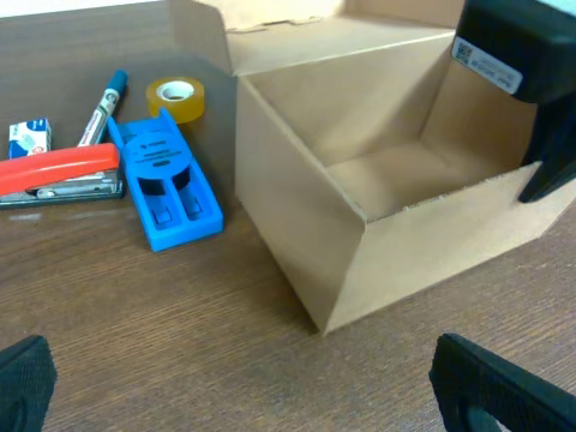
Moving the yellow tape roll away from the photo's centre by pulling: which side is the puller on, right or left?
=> left
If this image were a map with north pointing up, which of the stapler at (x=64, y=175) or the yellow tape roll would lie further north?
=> the yellow tape roll
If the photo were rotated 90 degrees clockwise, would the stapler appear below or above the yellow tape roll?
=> above
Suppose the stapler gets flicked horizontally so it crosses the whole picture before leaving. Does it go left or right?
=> right
